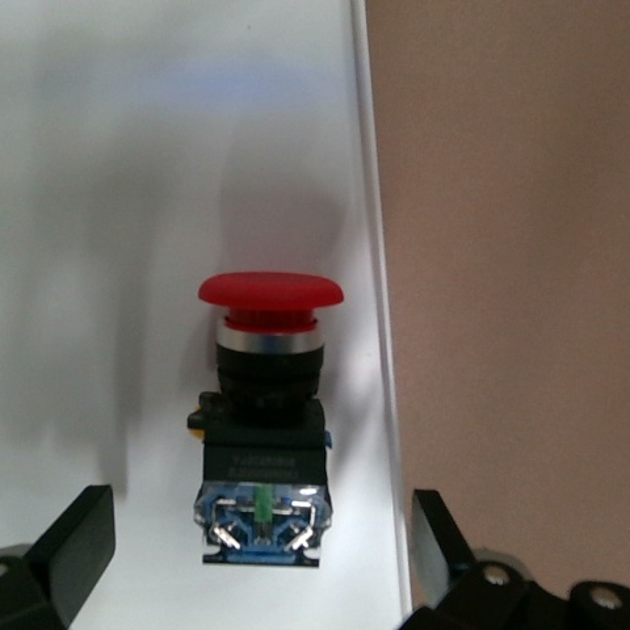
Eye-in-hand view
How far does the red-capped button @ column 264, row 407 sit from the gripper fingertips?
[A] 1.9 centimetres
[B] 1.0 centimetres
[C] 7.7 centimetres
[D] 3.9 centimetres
[D]

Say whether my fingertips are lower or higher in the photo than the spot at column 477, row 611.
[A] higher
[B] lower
[A]

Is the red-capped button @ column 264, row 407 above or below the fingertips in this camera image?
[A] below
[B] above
[B]

